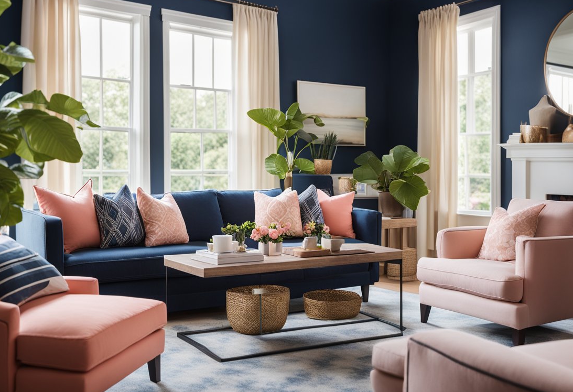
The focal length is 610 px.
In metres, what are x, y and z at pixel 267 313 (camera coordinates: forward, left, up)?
(3.81, 0.12, -0.73)

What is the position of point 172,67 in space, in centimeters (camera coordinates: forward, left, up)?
(567, 106, 119)

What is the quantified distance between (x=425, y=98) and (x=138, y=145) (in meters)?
3.05

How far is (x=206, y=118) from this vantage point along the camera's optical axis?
5.89 meters

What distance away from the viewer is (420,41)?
655 cm

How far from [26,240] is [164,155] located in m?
1.80

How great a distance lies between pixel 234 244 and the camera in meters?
3.61

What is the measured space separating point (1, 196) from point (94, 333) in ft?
4.00

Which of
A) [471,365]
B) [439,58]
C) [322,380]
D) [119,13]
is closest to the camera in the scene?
[471,365]

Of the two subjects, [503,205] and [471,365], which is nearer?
[471,365]

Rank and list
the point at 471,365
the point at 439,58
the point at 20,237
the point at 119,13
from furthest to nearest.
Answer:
the point at 439,58, the point at 119,13, the point at 20,237, the point at 471,365

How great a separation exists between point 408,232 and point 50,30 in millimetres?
4101

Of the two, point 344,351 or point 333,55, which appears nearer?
point 344,351

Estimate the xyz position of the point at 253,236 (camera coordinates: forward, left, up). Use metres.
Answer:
(3.84, 0.21, -0.26)

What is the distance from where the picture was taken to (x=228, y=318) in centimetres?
397

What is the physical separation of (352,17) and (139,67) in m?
2.59

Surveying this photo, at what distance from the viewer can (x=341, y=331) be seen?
156 inches

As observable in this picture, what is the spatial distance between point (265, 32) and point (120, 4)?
4.66ft

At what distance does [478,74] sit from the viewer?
6199 millimetres

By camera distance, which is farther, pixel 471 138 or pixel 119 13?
pixel 471 138

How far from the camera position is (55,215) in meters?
4.13

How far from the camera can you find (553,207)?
13.6ft

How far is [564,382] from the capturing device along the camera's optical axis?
4.89ft
